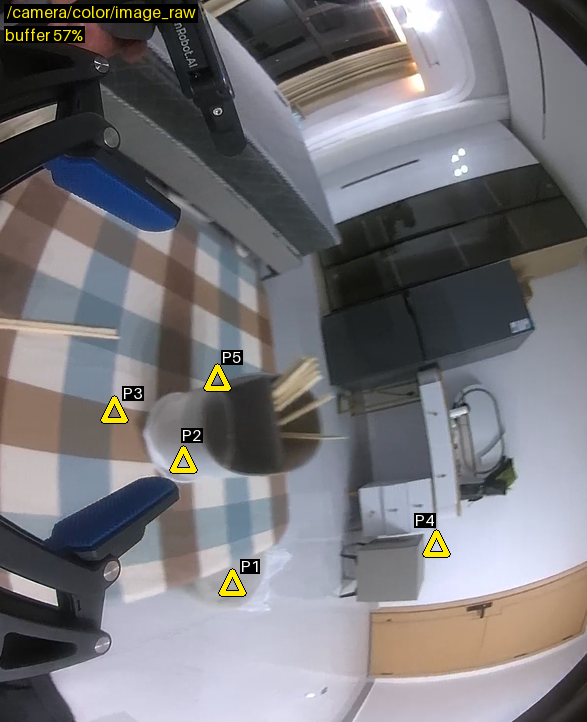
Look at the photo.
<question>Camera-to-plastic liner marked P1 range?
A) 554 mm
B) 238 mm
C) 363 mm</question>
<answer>A)</answer>
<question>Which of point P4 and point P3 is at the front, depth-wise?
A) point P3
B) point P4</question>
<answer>A)</answer>
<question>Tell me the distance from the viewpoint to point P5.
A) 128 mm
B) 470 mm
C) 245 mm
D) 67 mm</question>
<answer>B)</answer>
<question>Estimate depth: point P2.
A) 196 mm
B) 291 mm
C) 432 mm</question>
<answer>B)</answer>
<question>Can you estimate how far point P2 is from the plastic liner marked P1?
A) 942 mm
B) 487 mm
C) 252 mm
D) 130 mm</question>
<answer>B)</answer>
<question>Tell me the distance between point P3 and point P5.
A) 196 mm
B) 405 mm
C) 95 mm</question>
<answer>A)</answer>
